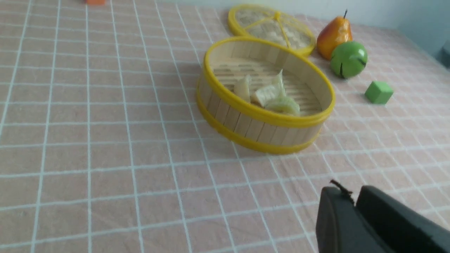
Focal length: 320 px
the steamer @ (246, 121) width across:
7.7 in
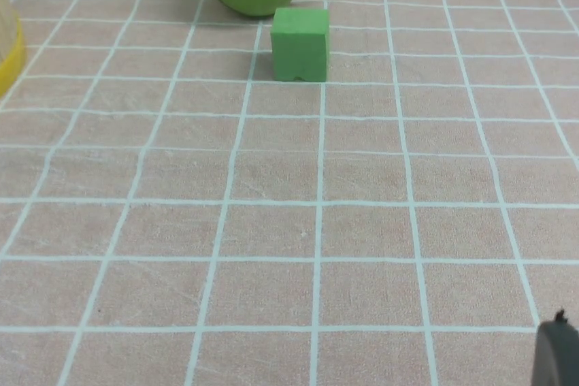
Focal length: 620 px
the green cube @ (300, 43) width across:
1.4 in
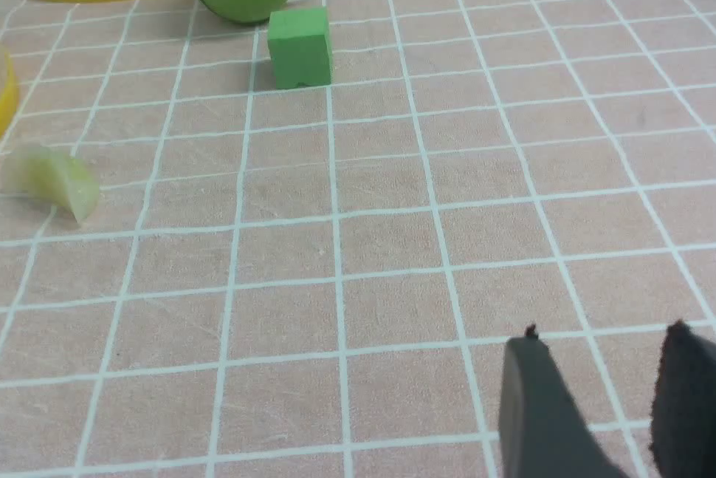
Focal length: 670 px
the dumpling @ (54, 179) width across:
1.1 in
